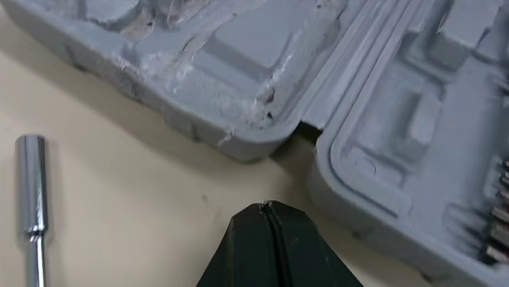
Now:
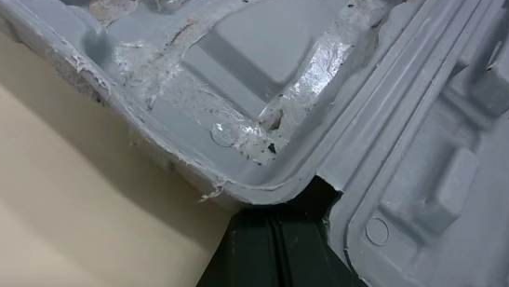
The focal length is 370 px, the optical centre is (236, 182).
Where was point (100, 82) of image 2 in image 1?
moved
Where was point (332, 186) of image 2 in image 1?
moved
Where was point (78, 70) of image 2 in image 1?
moved
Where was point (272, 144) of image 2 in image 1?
moved
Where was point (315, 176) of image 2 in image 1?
moved
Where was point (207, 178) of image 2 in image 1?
moved
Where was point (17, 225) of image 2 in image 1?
out of view
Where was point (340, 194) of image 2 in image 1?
moved
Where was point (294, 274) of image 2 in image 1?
on the gripper
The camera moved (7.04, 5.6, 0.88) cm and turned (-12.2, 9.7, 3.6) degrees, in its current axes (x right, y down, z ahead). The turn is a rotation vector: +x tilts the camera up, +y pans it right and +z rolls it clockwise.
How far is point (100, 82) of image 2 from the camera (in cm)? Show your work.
Same point in image 1: it moved, so can't triangulate
Depth ~ 7.6 cm
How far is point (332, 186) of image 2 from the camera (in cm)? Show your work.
Same point in image 1: it moved, so can't triangulate
Depth ~ 8.4 cm
